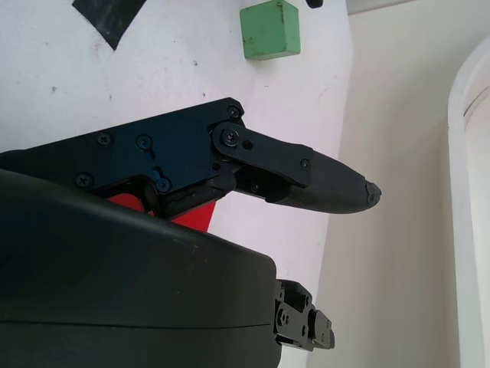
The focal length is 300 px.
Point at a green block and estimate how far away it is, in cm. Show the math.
Location: (268, 29)
Edge pixels: (242, 33), (298, 26)
Span in the image = sqrt((298 - 242)**2 + (33 - 26)**2) = 56 px
Physical span ~ 6.1 cm
Distance from the camera = focal length * physical span / span in the image = 300 * 6.1 / 56 = 32.7 cm
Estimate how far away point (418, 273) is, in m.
0.765
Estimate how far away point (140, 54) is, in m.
0.199
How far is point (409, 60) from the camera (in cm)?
121.6
